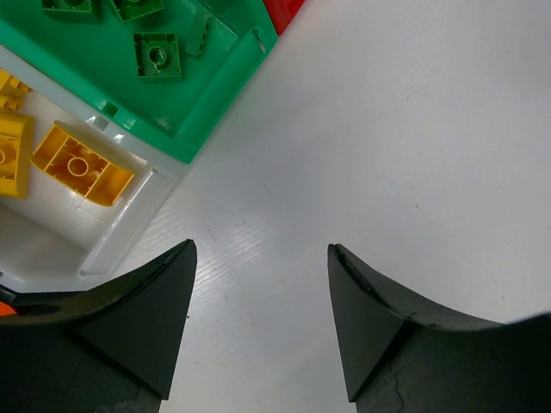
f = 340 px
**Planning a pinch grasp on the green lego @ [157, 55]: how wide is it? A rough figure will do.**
roughly 30 millimeters

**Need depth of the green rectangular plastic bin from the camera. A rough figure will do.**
roughly 274 millimeters

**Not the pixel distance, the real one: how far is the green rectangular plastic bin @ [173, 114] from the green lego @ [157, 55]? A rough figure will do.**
roughly 45 millimeters

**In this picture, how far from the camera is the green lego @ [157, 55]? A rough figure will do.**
roughly 250 millimeters

